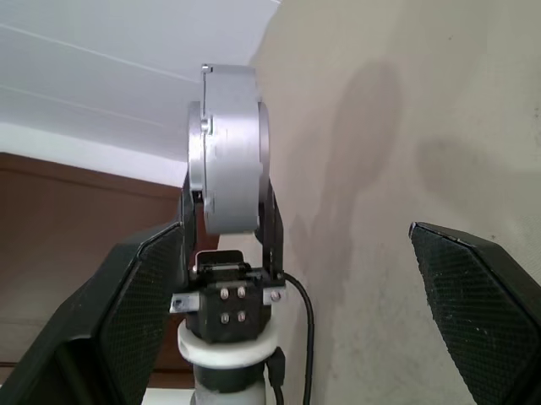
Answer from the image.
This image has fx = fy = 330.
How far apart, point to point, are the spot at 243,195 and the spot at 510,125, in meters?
Around 0.122 meters

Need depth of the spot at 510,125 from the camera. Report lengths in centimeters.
Around 14.4 centimeters

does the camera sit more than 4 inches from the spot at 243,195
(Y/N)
Y

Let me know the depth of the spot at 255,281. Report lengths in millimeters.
Around 205 millimeters

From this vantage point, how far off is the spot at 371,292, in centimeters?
Around 21.4 centimeters

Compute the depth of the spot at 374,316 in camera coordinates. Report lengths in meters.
Around 0.208 meters

